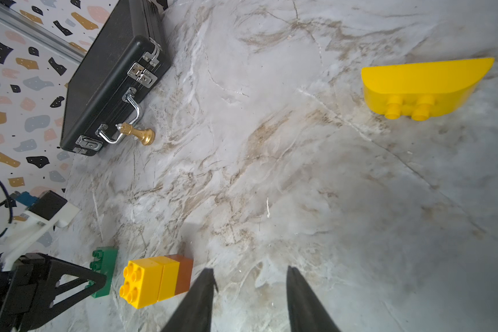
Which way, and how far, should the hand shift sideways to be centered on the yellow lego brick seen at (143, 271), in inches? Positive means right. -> -4.0
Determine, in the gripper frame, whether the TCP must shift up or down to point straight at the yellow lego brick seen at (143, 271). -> down
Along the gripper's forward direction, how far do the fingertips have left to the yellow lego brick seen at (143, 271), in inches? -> 2.3
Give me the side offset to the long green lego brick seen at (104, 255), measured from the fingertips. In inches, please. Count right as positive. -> -9.1
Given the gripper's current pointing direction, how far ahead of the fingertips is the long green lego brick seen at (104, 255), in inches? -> 5.8
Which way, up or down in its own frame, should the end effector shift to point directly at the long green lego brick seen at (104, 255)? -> down
